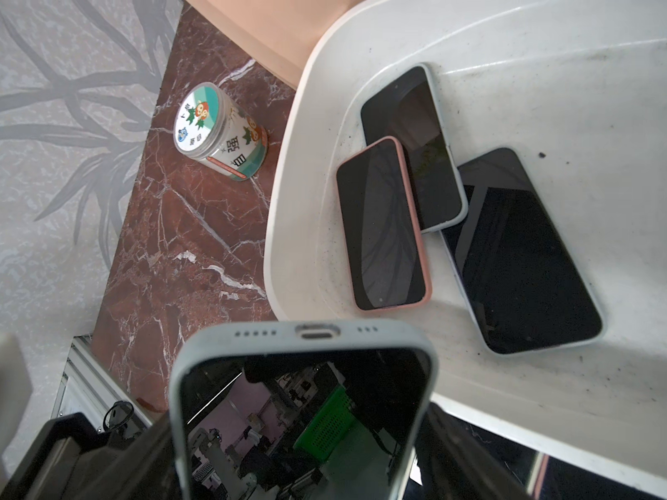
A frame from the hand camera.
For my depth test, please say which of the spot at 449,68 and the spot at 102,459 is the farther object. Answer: the spot at 449,68
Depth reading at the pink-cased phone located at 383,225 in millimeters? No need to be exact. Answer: approx. 268 mm
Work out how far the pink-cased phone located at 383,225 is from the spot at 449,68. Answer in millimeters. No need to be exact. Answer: approx. 150 mm
